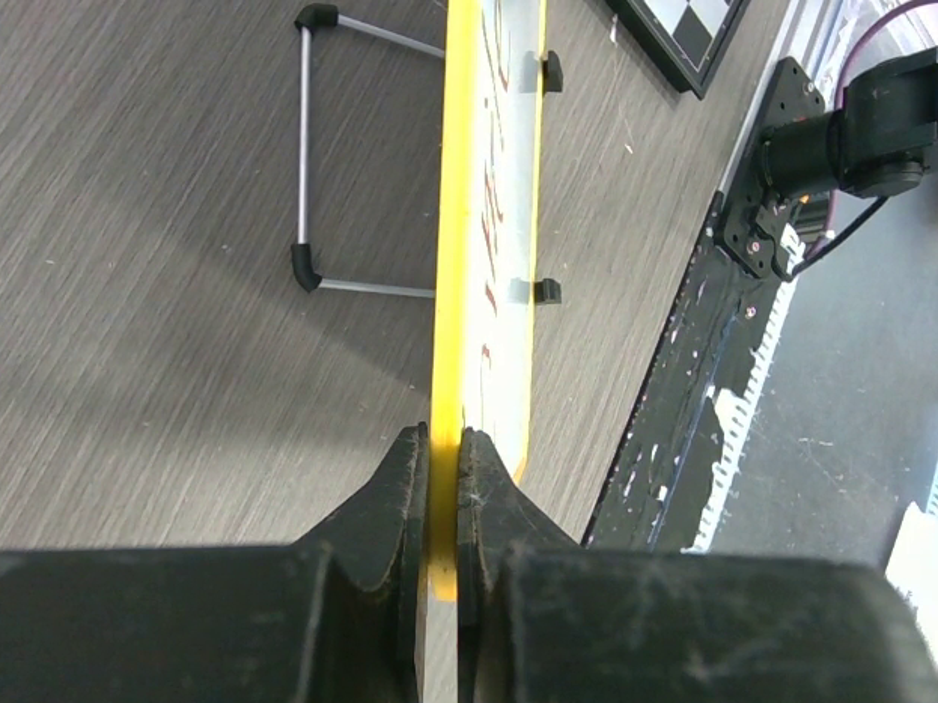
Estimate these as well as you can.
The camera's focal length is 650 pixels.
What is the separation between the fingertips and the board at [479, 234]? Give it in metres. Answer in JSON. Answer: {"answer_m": 0.048}
